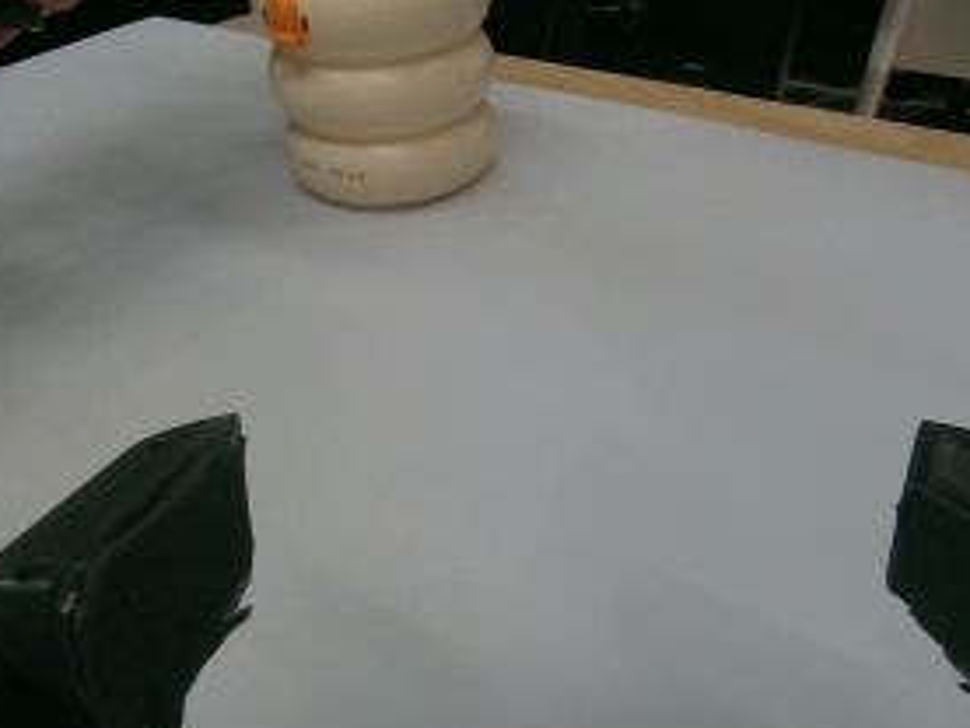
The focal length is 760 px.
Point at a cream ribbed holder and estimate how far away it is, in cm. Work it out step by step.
Location: (383, 57)
Endpoints: (278, 101), (485, 101)
Size in pixels = 485 - 278 = 207 px
Real size ~ 9.0 cm
Distance = focal length * real size / size in pixels = 760 * 9.0 / 207 = 33.0 cm
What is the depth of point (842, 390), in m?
0.247
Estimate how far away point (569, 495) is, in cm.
22.0
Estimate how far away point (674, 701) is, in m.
0.173
